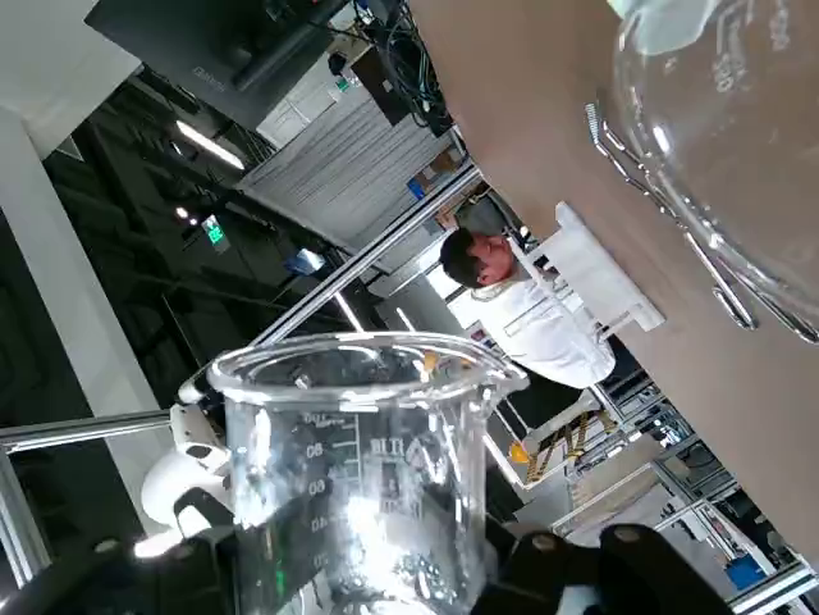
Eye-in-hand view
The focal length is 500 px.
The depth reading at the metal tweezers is 402 millimetres.
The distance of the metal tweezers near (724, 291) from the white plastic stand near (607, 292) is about 299 millimetres.
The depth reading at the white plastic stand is 701 millimetres.
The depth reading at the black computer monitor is 930 millimetres.
